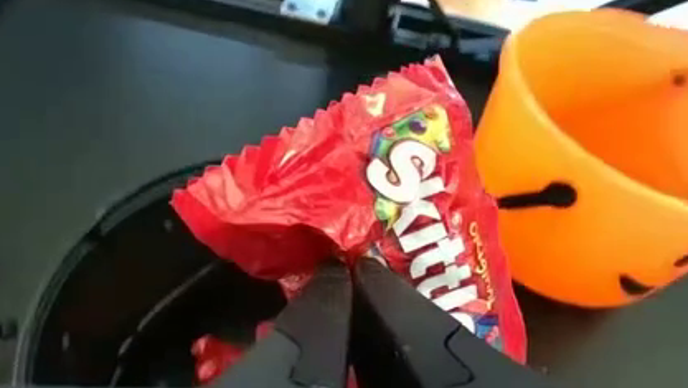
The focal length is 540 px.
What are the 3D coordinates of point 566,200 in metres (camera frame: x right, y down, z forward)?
(0.114, 0.003, 0.292)

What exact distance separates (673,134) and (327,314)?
1.304ft

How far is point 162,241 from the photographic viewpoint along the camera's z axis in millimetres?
241

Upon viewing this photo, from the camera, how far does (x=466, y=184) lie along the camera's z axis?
4.70 inches

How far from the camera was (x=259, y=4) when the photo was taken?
53.3 cm

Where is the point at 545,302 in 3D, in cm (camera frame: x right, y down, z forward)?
(13.6, 7.5, 38.5)

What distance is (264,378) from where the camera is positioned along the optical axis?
6.0 cm

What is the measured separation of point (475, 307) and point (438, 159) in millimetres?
33

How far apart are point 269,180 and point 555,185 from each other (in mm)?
224

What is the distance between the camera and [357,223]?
0.11 meters

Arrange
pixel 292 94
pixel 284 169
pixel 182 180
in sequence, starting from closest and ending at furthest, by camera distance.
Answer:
1. pixel 284 169
2. pixel 182 180
3. pixel 292 94

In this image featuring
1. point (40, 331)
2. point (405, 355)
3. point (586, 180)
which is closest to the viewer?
point (405, 355)

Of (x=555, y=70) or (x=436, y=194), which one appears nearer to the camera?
(x=436, y=194)

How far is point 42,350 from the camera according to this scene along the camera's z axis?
0.17 meters

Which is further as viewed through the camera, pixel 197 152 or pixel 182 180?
pixel 197 152

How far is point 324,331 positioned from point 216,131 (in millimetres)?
378

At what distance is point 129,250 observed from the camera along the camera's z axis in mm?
224

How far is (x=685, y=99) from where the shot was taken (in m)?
0.39

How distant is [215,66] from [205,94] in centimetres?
3.9

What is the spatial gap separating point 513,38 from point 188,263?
23.0cm

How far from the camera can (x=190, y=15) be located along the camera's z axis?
0.52 meters

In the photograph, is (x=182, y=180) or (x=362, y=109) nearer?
(x=362, y=109)

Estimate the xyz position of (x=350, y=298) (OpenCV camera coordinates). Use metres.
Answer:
(0.001, 0.017, 0.086)
